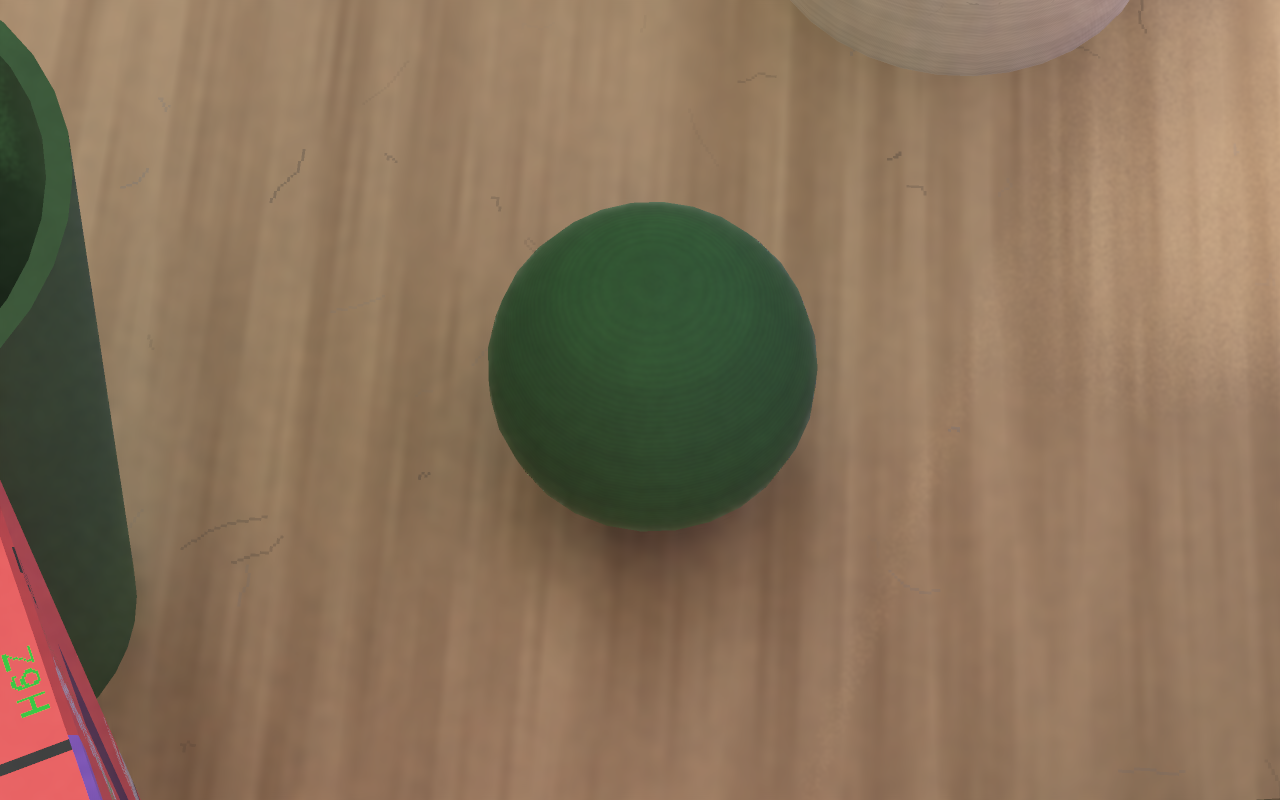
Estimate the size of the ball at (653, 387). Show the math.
Physical span ≈ 4.6 cm
Endpoints: (653, 202), (653, 530)
Span in pixels = 530 - 202 = 328 px
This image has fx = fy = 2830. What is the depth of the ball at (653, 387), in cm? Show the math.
Depth = focal length × physical span / span in pixels = 2830 × 4.6 / 328 = 39.7 cm
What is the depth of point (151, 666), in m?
0.41
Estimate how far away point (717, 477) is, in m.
0.39
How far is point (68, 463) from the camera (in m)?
0.35
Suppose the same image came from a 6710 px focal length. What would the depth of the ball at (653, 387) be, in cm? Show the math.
Depth = focal length × physical span / span in pixels = 6710 × 4.6 / 328 = 94.1 cm
